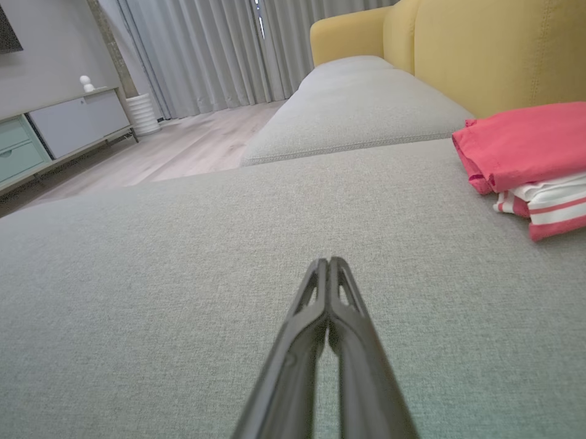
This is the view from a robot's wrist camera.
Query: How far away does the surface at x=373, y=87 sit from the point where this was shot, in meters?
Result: 0.970
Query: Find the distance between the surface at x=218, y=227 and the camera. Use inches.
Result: 12.0
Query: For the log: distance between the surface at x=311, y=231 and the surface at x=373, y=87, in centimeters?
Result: 85.8
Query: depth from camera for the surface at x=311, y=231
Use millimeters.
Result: 266
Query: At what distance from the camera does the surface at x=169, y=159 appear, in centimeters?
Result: 220.4
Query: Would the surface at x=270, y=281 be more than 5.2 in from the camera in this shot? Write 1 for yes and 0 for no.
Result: 1
